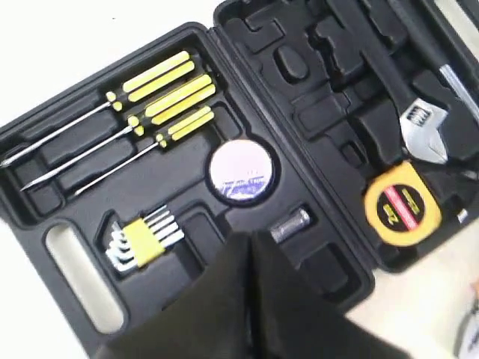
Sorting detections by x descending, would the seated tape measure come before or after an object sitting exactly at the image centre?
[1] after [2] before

2

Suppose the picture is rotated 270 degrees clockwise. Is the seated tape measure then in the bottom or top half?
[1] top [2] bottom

1

